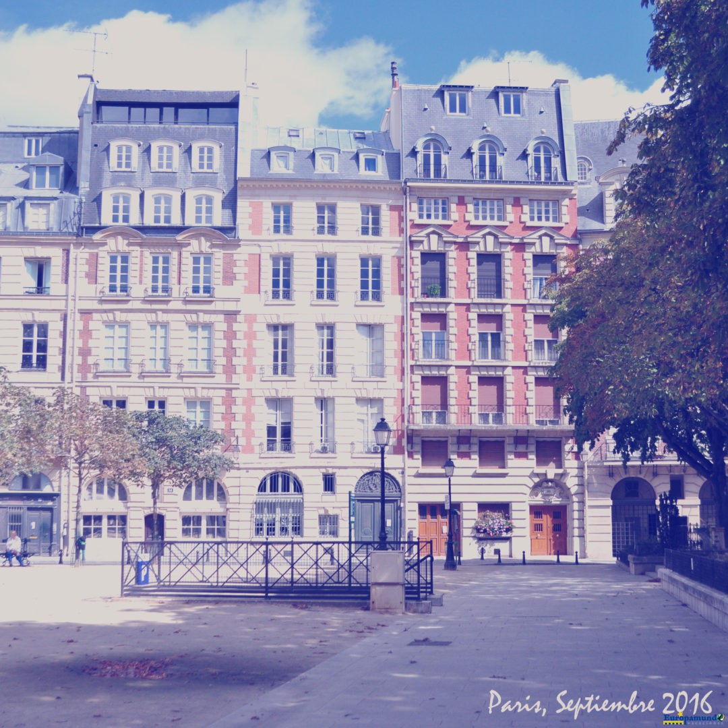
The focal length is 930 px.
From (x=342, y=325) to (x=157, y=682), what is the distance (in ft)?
103

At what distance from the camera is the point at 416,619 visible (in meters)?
19.1

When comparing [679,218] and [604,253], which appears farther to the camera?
[604,253]

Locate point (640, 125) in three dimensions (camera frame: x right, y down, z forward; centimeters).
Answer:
(510, -441, 1720)

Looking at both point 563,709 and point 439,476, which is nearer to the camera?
point 563,709

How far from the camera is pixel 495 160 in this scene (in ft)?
149

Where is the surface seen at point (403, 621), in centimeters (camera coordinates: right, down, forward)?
(80, 520, 1884)

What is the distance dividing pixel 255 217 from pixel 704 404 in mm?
25018

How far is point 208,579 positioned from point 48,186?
2756 cm

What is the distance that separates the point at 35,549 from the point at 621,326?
1128 inches

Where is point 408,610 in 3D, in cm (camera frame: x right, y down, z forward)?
(97, 536, 2027)

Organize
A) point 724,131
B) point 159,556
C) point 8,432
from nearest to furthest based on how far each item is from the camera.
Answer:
1. point 724,131
2. point 159,556
3. point 8,432

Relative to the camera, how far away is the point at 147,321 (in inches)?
1662

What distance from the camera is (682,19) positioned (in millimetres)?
14523

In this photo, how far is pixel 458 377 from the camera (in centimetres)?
4306

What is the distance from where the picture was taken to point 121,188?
142 feet

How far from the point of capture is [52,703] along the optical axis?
1086 cm

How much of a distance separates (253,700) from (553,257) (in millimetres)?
36175

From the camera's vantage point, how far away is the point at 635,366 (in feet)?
73.2

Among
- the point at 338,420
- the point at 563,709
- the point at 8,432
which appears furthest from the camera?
the point at 338,420

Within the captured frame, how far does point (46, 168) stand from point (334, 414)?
18131 mm

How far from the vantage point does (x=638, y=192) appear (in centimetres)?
1666

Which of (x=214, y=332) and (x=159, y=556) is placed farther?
(x=214, y=332)
